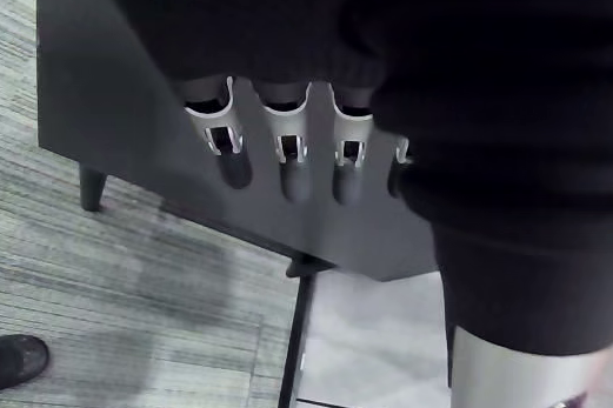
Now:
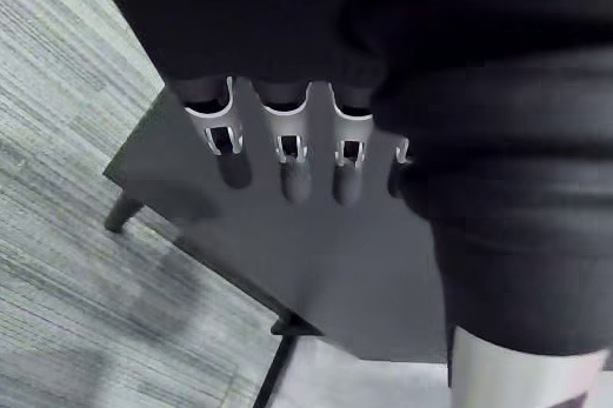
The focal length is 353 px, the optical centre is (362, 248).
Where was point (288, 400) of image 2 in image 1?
[319, 336]
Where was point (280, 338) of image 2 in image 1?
[298, 279]
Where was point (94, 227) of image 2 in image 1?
[72, 211]
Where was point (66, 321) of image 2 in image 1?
[78, 311]
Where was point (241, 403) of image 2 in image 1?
[275, 350]
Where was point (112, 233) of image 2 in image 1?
[92, 213]
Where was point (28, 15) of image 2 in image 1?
out of view
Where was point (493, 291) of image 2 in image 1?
on the gripper
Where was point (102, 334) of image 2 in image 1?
[119, 315]
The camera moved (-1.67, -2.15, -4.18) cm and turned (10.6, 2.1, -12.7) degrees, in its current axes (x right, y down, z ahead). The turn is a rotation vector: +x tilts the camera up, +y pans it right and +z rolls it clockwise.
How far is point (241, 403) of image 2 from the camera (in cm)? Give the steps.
In image 1: (275, 350)
Lens distortion: small
With the camera's turn undone = (275, 350) rotated by (-10.6, -2.1, 12.7) degrees = (225, 401)
Parallax in x = 225 - 241 = -16 px
Pixels from centre = 225 - 362 = -137 px
Depth = (focal length · move right - pixels from centre · move ahead) / parallax = (353 · (-1.67) - (-137) · (-4.18)) / (-16) = (-589.51 - 572.66) / (-16) = -1162.17 / (-16) = 72.6 cm
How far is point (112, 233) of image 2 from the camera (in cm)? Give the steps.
In image 1: (92, 213)
Lens distortion: small
With the camera's turn undone = (92, 213) rotated by (-10.6, -2.1, 12.7) degrees = (83, 217)
Parallax in x = 83 - 112 = -29 px
Pixels from centre = 83 - 362 = -279 px
Depth = (focal length · move right - pixels from centre · move ahead) / parallax = (353 · (-1.67) - (-279) · (-4.18)) / (-29) = (-589.51 - 1166.22) / (-29) = -1755.73 / (-29) = 60.5 cm
